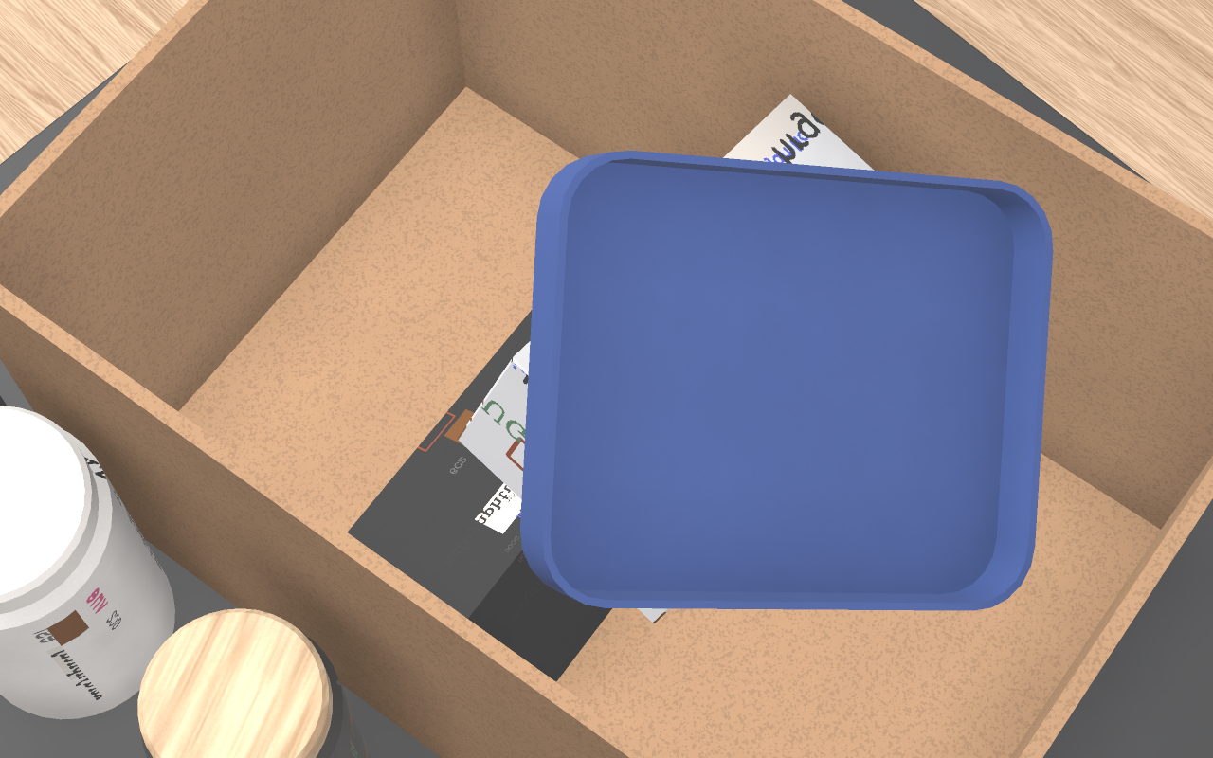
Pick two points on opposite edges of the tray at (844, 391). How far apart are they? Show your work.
Physical size ~ 17.4 cm
Edge pixels: (529, 374), (1043, 402)
Size in pixels = sqrt((1043 - 529)**2 + (402 - 374)**2) = 515 px
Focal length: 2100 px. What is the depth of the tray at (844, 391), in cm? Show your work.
Distance = focal length * physical size / size in pixels = 2100 * 17.4 / 515 = 71.0 cm
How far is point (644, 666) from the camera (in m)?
0.858
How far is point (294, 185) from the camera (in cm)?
87.5
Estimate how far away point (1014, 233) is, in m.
0.709
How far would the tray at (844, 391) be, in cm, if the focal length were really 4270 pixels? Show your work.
Distance = focal length * physical size / size in pixels = 4270 * 17.4 / 515 = 144.3 cm
